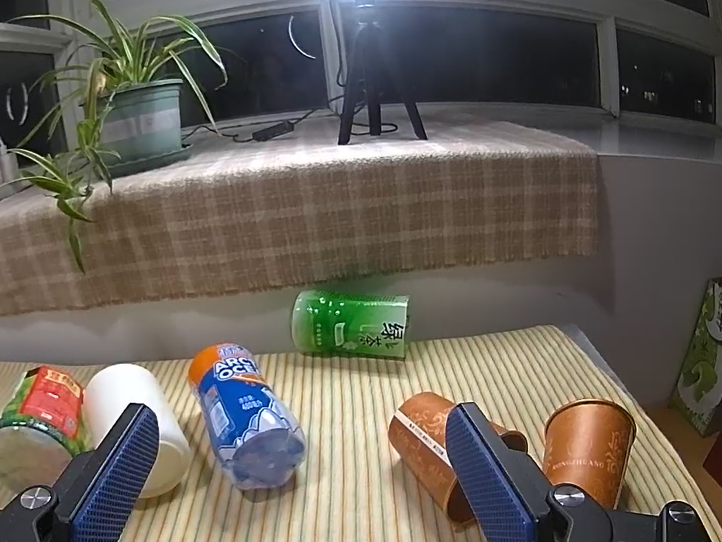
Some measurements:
What size is the green cup seen at (352, 323) along its longest edge?
1) 74mm 2) 114mm
-> 2)
What does the green cup seen at (352, 323) measure across?
1) 63mm 2) 306mm 3) 139mm
-> 1)
Can I get the width of the blue-orange cup seen at (243, 422)?
1) 57mm 2) 112mm
-> 1)
How far off is the red-green printed cup seen at (39, 426) from whoever took this picture?
1) 813mm 2) 466mm 3) 1416mm 4) 268mm
-> 4)
whats closer to the camera the green cup seen at (352, 323) or the blue-orange cup seen at (243, 422)
1) the green cup 2) the blue-orange cup
-> 2)
